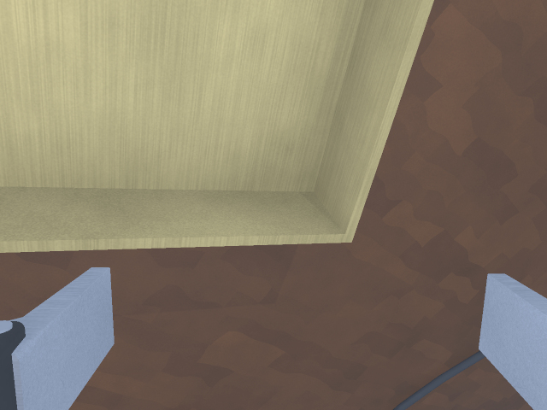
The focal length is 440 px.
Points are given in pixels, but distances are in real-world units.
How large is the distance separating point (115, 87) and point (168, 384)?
0.647 feet

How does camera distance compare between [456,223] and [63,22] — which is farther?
[456,223]

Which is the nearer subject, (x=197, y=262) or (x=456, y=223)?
(x=197, y=262)

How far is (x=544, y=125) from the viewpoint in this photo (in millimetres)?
266

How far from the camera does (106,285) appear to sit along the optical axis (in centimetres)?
11.6

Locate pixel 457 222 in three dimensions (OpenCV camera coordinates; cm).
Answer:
(12.1, 1.2, 28.8)

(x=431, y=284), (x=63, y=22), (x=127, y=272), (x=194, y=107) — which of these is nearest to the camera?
(x=63, y=22)

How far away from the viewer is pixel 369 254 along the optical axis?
279 mm

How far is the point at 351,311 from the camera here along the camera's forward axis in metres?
0.303

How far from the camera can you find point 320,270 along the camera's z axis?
0.272m

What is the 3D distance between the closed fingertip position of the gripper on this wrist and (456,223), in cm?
20.2

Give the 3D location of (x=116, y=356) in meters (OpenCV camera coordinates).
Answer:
(-0.092, 0.089, 0.258)

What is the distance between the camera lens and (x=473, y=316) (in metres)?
0.355

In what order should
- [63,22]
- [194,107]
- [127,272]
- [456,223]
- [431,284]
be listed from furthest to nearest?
1. [431,284]
2. [456,223]
3. [127,272]
4. [194,107]
5. [63,22]

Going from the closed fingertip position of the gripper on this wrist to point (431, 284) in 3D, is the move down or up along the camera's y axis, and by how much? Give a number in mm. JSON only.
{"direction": "down", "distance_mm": 28}

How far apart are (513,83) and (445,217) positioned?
0.088 m

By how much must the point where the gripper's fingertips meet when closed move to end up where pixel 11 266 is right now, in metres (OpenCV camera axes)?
(-0.130, 0.000, 0.085)

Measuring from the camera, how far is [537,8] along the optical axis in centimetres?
22.1

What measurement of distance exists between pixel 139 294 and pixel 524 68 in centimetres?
24.2

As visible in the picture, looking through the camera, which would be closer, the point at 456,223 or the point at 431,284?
the point at 456,223

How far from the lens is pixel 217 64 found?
0.603ft

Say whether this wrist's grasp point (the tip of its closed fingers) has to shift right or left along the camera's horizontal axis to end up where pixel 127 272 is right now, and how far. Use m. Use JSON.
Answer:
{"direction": "left", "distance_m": 0.083}

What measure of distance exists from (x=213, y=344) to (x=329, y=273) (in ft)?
0.283

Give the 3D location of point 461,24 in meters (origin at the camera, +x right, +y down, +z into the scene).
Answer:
(0.091, -0.087, 0.212)

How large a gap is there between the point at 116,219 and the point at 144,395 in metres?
0.159

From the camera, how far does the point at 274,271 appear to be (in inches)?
10.27

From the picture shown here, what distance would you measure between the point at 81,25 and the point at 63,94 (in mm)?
28
